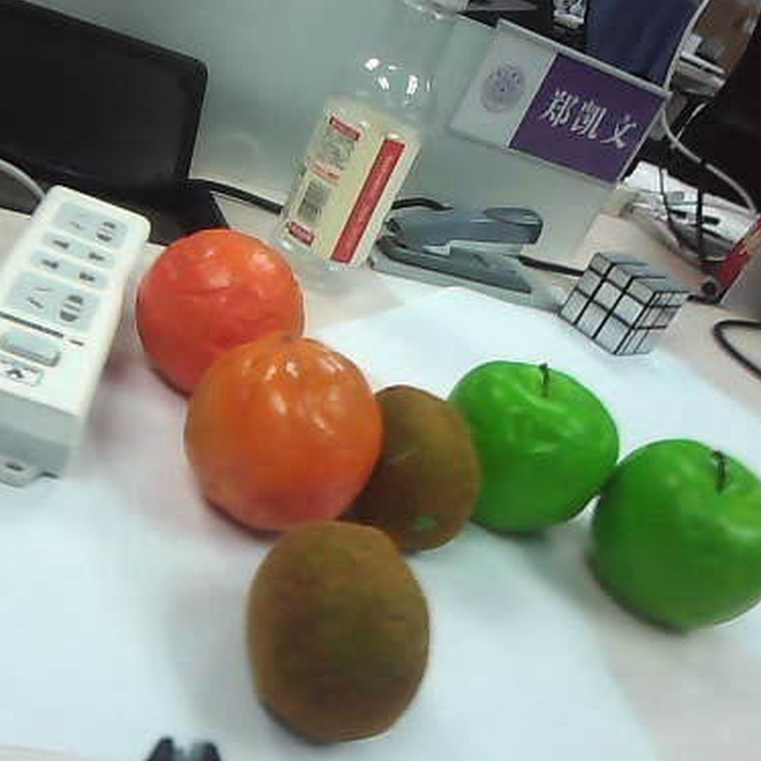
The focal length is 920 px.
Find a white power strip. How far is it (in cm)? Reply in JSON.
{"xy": [17, 375], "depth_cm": 33.3}
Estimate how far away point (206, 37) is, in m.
0.643
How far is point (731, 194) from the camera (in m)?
1.073
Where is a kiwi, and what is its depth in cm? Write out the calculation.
Position in the image: (336, 619)
Opposite edges: (337, 521), (337, 741)
Size in pixels = 741 - 521 = 220 px
Real size: about 6.6 cm
Depth = focal length * real size / size in pixels = 920 * 6.6 / 220 = 27.6 cm
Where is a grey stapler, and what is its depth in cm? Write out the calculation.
Position in the image: (450, 247)
Opposite edges: (464, 286), (480, 212)
Size in pixels = sqrt((480 - 464)^2 + (286 - 212)^2) = 76 px
Real size: about 5.6 cm
Depth = focal length * real size / size in pixels = 920 * 5.6 / 76 = 67.8 cm
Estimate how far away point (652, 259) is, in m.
1.010
